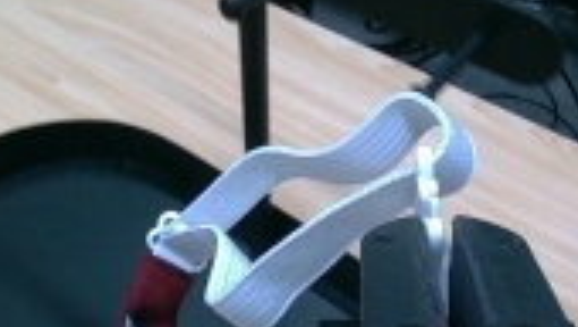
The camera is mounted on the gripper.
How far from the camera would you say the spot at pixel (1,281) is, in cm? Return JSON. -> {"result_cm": 38.5}
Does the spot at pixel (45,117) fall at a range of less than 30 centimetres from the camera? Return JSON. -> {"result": false}
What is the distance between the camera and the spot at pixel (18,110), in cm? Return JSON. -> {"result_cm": 49.8}
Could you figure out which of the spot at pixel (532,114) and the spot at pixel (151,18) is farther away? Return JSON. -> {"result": "spot at pixel (532,114)"}
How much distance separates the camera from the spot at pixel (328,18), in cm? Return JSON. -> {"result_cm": 185.1}
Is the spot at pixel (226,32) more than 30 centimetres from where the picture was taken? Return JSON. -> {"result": true}
